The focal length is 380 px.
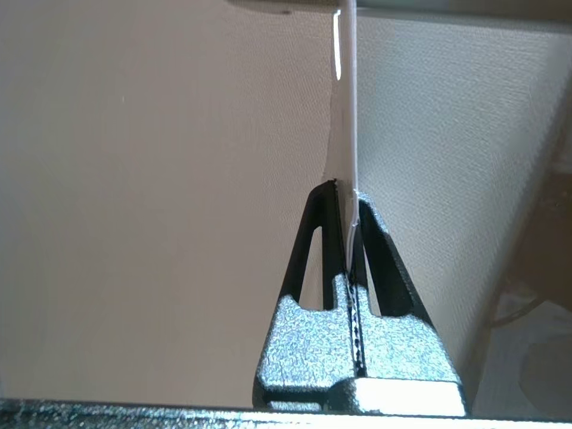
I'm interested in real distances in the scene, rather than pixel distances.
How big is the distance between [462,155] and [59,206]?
41.0cm

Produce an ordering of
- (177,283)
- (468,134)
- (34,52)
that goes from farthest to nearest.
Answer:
(34,52)
(177,283)
(468,134)

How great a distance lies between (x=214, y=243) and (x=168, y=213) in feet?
0.17

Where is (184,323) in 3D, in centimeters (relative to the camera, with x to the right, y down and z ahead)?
(-8.1, 8.7, 31.5)

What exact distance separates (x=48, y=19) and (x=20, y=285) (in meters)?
0.42

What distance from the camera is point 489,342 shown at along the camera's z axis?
0.572 feet

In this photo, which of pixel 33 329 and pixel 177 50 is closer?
pixel 177 50

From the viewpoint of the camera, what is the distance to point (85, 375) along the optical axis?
510 mm

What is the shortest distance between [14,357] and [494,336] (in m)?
0.87

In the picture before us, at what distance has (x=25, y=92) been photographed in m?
0.40

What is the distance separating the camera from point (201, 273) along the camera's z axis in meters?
0.28

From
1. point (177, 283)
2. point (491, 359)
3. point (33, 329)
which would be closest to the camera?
point (491, 359)

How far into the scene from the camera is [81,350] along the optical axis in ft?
1.62

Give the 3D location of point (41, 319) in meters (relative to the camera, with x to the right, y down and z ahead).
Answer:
(-0.352, 0.152, 0.571)

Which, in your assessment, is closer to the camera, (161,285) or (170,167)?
(170,167)

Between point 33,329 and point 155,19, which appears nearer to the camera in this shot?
point 155,19

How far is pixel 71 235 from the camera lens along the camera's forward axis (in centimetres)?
41.7

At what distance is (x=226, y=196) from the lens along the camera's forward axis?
0.806ft

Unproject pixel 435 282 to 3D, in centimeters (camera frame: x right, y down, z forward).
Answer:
(7.0, 3.2, 17.8)

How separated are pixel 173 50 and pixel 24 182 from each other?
0.34 metres

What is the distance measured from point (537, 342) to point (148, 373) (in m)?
0.35

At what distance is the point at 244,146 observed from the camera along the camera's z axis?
0.733ft

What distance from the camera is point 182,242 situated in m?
0.29
